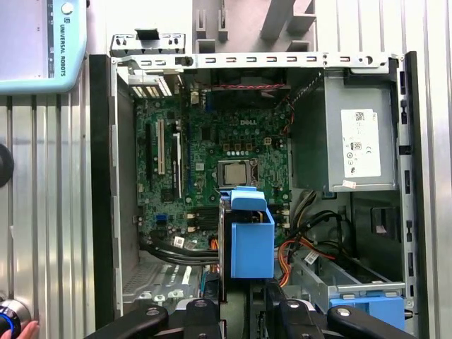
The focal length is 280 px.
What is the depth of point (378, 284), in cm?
31.2
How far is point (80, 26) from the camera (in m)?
0.423
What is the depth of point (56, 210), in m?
0.455
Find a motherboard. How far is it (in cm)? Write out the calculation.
Position in the image: (198, 151)
Edge pixels: (137, 173), (288, 169)
Size in the image = √((288 - 137)² + (173 - 169)²) = 151 px
Real size ≈ 24.4 cm
Depth = focal length · real size / size in the image = 280 · 24.4 / 151 = 45.2 cm
